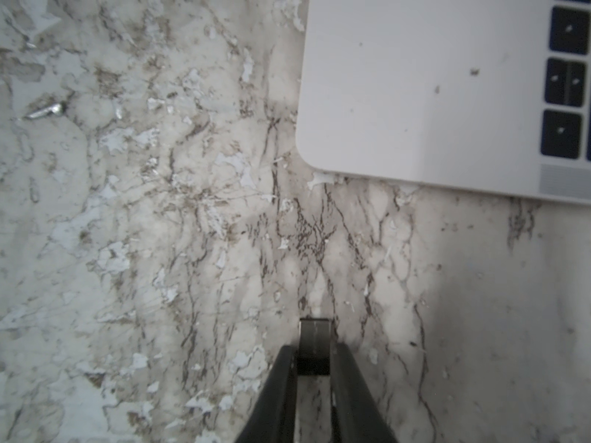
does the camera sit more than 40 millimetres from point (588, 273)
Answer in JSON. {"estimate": true}
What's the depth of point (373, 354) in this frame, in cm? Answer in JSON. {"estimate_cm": 9.8}
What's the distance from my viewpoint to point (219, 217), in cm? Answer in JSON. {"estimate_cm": 9.9}
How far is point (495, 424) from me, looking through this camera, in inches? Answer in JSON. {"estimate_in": 3.9}
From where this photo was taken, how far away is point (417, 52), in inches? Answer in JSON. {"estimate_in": 3.5}
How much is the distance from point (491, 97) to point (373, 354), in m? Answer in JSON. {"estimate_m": 0.103}
